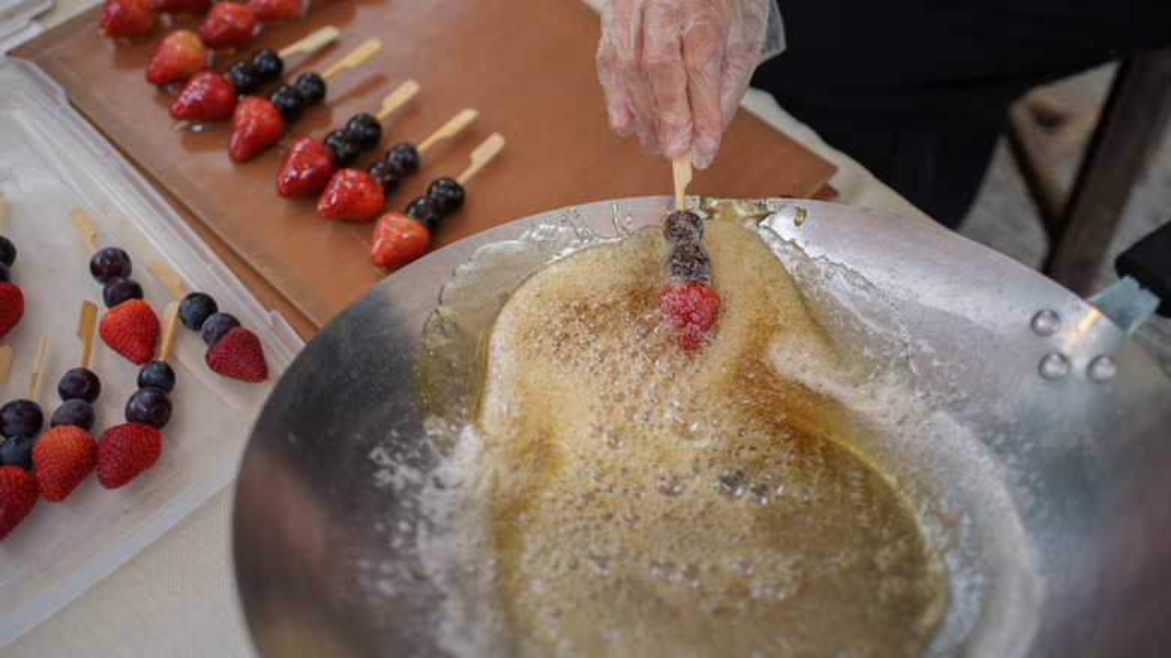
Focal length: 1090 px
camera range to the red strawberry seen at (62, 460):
48.5 cm.
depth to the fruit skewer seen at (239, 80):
64.7 cm.
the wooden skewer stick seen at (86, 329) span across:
0.7 cm.
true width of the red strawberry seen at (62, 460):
3.5 cm.
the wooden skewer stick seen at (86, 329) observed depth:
54.1 cm.
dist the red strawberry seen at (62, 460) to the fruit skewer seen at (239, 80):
26.3 cm.
